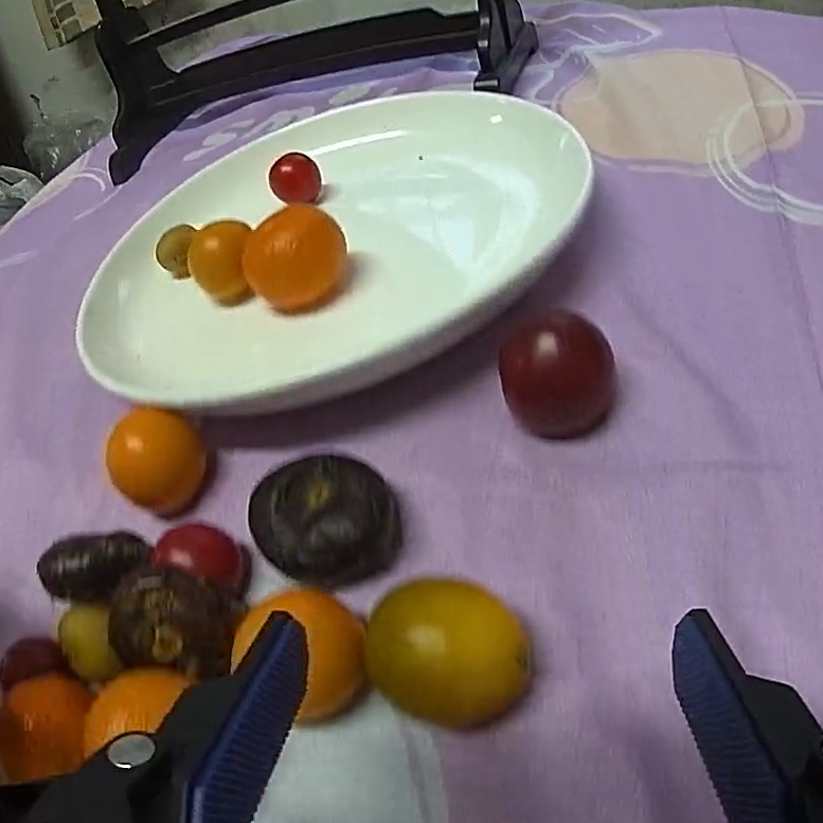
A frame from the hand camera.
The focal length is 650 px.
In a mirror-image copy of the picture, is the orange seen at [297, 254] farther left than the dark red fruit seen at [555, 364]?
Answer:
no
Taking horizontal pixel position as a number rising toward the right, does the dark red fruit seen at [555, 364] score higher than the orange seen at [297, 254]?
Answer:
yes
